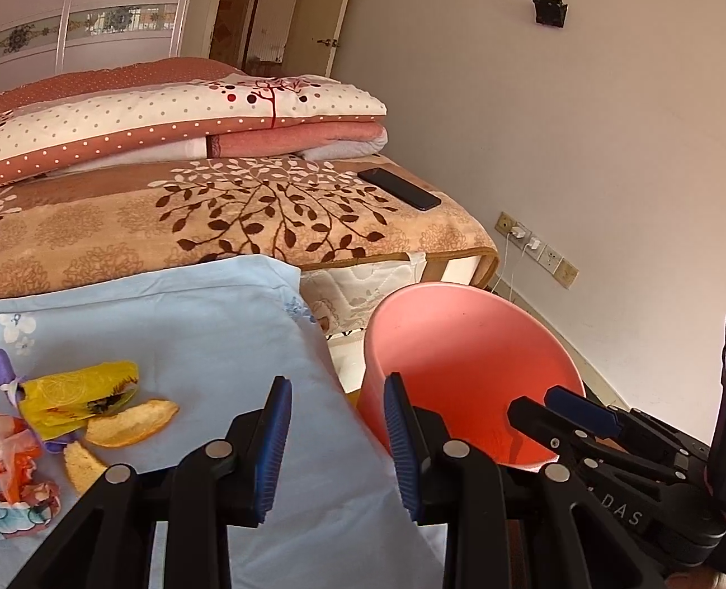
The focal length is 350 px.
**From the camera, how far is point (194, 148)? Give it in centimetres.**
50.3

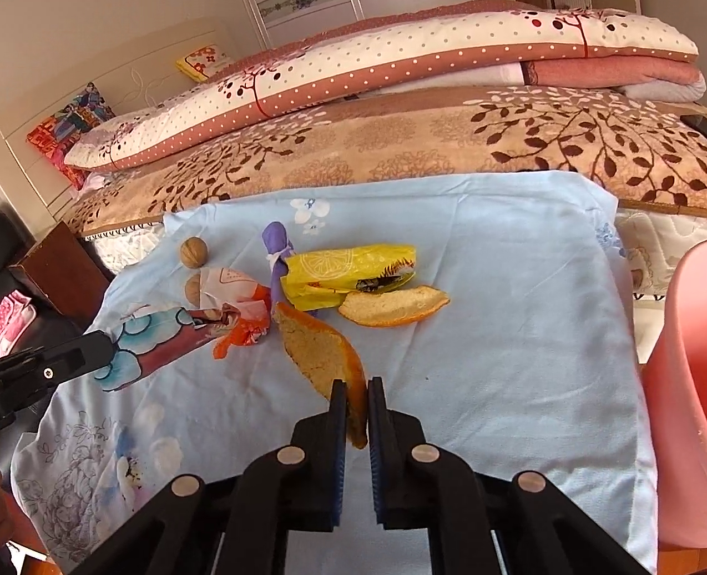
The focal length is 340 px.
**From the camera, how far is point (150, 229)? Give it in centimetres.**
64.0

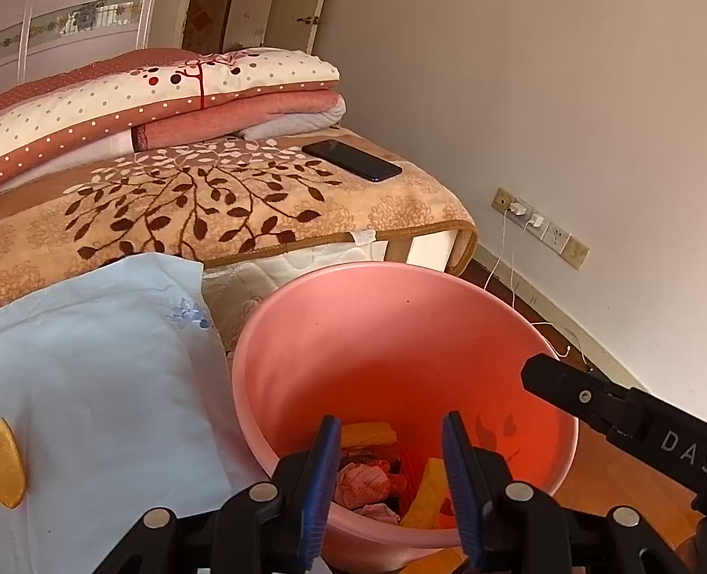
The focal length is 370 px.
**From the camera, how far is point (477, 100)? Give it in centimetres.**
127.7

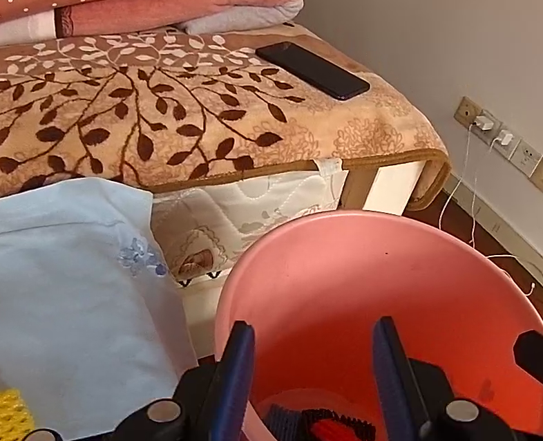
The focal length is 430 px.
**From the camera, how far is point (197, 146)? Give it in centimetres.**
39.9

